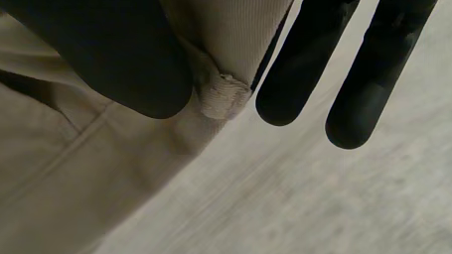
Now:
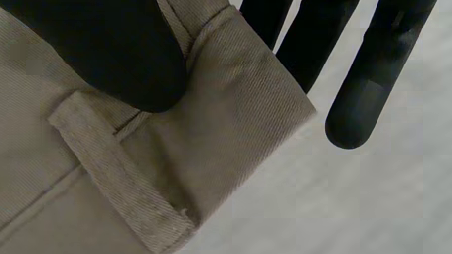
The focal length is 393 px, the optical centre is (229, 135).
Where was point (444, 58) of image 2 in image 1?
[445, 240]
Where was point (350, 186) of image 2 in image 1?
out of view
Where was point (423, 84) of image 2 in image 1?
out of view
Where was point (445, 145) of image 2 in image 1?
out of view
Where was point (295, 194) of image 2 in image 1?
out of view
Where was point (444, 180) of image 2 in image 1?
out of view
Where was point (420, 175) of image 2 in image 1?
out of view
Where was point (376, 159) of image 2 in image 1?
out of view
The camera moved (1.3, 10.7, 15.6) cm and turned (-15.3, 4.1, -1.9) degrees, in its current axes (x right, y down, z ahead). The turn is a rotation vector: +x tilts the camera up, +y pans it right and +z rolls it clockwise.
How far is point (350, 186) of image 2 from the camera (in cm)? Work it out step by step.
In image 1: out of view, so can't triangulate
Estimated depth ~ 52.2 cm
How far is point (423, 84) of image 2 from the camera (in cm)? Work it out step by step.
In image 1: out of view, so can't triangulate
Estimated depth ~ 50.7 cm
